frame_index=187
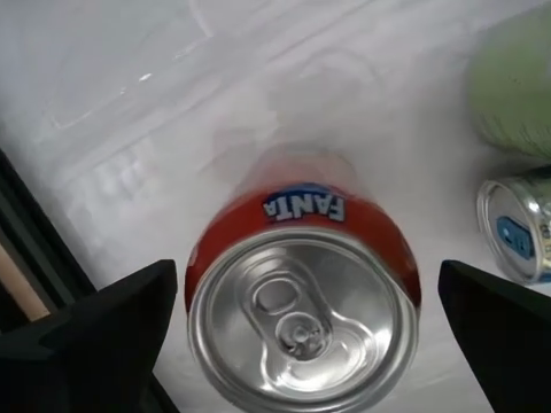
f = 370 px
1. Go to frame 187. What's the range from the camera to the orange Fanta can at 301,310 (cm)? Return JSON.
{"estimate_cm": 9.0}
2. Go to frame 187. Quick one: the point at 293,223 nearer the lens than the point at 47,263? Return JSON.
{"estimate": true}
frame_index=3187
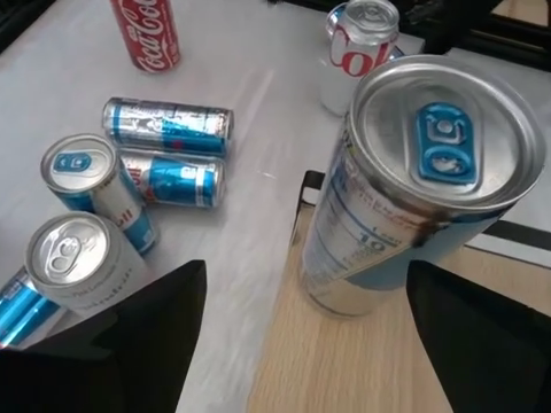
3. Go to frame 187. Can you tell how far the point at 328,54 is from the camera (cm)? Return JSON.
{"estimate_cm": 18.9}
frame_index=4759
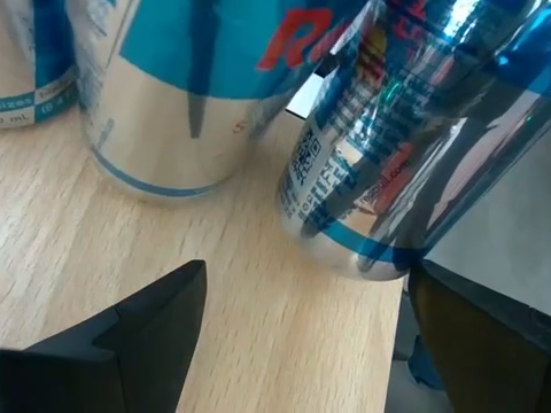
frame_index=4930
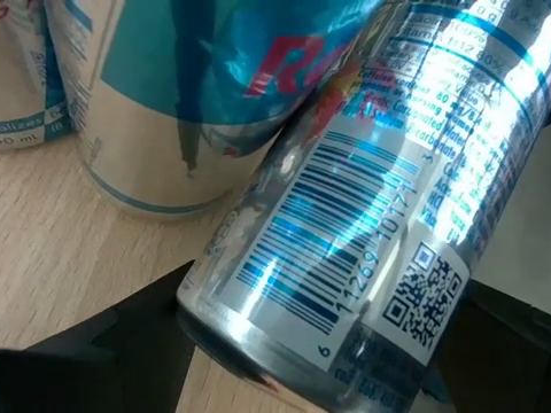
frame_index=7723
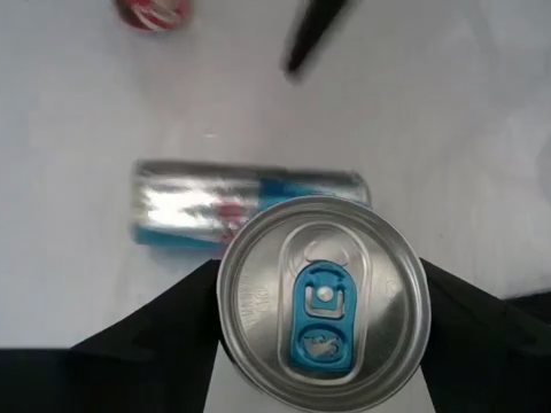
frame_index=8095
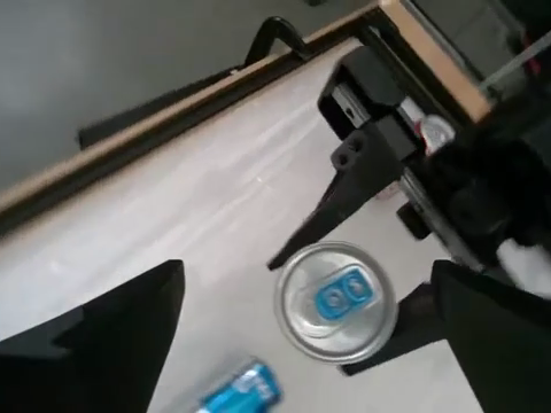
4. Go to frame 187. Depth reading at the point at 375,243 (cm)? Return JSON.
{"estimate_cm": 8.9}
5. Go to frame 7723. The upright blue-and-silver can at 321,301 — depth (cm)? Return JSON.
{"estimate_cm": 8.7}
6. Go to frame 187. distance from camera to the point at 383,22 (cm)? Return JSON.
{"estimate_cm": 18.3}
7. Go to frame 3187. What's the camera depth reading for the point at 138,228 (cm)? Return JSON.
{"estimate_cm": 32.1}
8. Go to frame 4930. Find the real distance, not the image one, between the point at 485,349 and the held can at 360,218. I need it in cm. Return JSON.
{"estimate_cm": 3.7}
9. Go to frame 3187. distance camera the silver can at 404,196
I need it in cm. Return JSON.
{"estimate_cm": 9.6}
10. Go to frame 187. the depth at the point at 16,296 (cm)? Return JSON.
{"estimate_cm": 21.8}
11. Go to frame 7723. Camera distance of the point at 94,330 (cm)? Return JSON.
{"estimate_cm": 21.1}
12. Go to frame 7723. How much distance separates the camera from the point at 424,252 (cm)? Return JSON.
{"estimate_cm": 26.1}
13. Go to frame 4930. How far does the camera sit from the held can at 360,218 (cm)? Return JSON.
{"estimate_cm": 6.9}
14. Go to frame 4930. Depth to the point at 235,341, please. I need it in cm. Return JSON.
{"estimate_cm": 6.5}
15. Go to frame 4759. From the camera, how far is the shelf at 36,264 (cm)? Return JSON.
{"estimate_cm": 10.3}
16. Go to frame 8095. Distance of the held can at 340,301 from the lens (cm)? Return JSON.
{"estimate_cm": 15.7}
